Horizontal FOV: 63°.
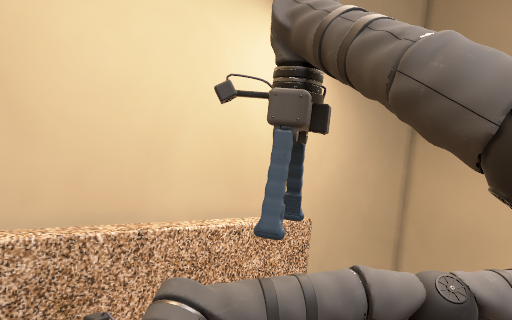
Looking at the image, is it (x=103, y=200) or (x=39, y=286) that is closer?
(x=39, y=286)

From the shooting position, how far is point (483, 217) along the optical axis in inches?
63.64

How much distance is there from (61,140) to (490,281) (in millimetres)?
816

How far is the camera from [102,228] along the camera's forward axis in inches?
34.17

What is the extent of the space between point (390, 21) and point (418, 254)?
162.7cm

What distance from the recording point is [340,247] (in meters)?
1.586

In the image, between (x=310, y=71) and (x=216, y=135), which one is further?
(x=216, y=135)

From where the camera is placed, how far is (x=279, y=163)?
18.88 inches

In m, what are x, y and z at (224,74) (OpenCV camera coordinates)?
(-0.086, -0.234, 1.146)

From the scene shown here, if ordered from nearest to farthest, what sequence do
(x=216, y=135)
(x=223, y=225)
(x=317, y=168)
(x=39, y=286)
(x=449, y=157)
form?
(x=39, y=286) < (x=223, y=225) < (x=216, y=135) < (x=317, y=168) < (x=449, y=157)

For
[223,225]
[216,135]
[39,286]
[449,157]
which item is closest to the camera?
[39,286]

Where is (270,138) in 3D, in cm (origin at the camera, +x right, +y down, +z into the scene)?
(4.5, -6.6, 128.6)

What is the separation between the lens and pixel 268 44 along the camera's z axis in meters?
1.242

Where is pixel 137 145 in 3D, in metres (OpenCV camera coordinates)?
(-0.282, -0.035, 0.998)

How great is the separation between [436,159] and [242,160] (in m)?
0.968

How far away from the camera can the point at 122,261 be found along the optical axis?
2.863ft

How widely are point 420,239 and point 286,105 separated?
1.528 m

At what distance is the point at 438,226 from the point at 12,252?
1562 mm

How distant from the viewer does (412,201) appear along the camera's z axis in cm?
183.3

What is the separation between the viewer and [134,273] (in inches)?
35.18

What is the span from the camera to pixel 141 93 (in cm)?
99.1

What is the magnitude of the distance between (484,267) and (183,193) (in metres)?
1.224
